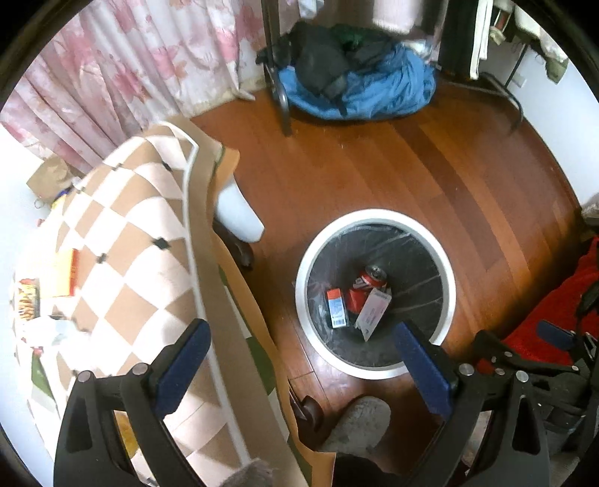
Looking at this photo, what's the depth of pixel column 230, row 130?
A) 409 millimetres B) 755 millimetres C) 120 millimetres D) 222 millimetres
=> B
depth of pixel column 308, row 108
A) 1278 millimetres B) 637 millimetres
=> B
Length of the straight line joining pixel column 181, row 410 and pixel column 308, row 108?
A) 789 millimetres B) 1704 millimetres
=> A
How far from pixel column 288, row 248 is pixel column 230, row 130?
A) 533 millimetres B) 309 millimetres
=> A
